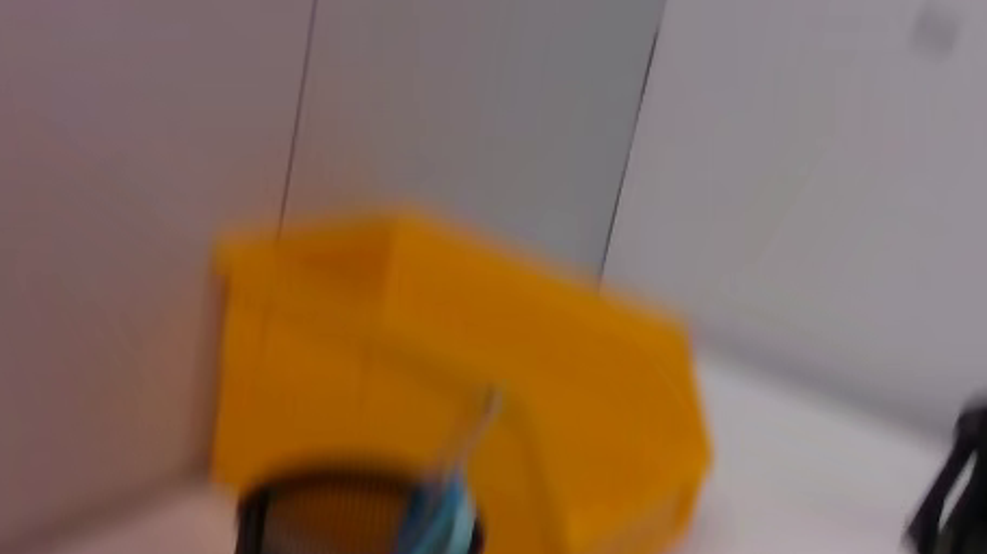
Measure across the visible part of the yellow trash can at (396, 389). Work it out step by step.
Physical span ≈ 24.5 cm
Endpoints: (226, 316), (689, 515)
Span in pixels = √((689 - 226)² + (515 - 316)²) = 504 px
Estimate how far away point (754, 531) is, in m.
0.80
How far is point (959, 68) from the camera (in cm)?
91.4
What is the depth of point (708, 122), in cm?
99.0
